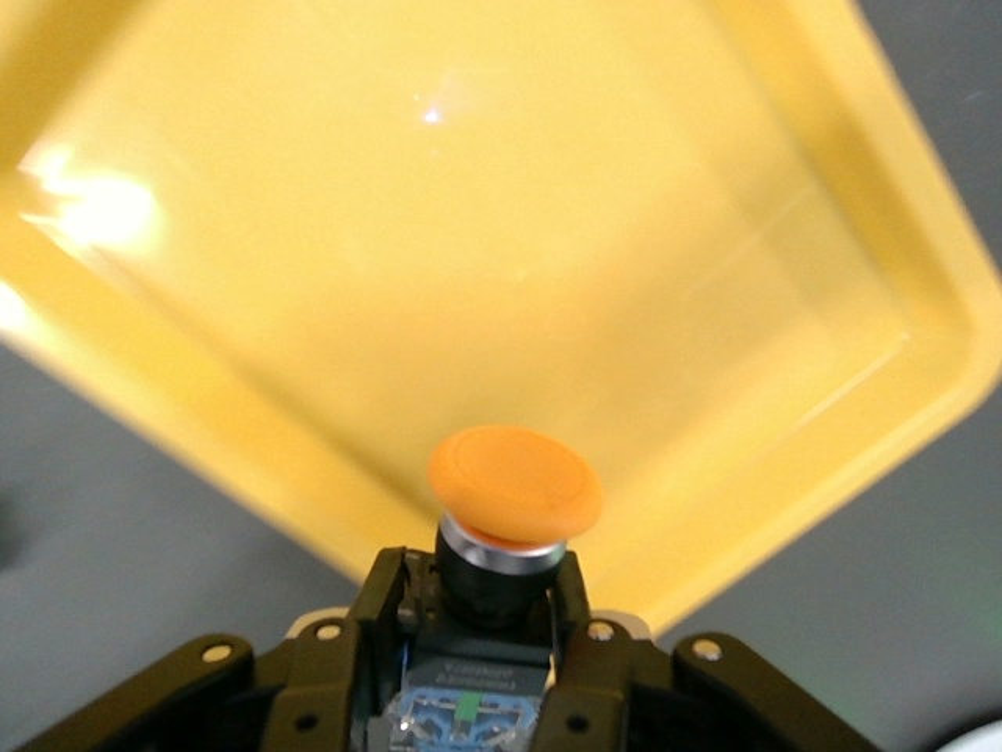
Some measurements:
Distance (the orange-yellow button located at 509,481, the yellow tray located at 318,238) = 134 millimeters.
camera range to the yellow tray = 221 millimeters.
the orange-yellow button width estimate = 38 millimeters.
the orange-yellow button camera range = 134 millimeters.
